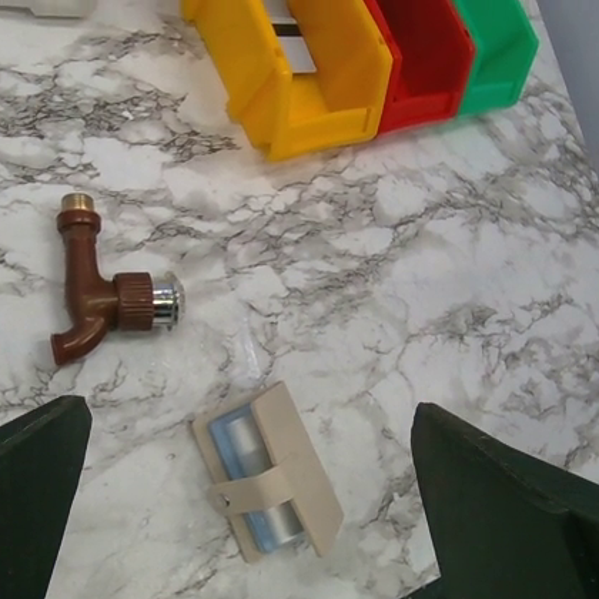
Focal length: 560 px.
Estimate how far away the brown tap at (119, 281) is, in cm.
33.9
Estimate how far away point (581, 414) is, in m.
0.601
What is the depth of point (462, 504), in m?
0.110
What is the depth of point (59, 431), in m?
0.130
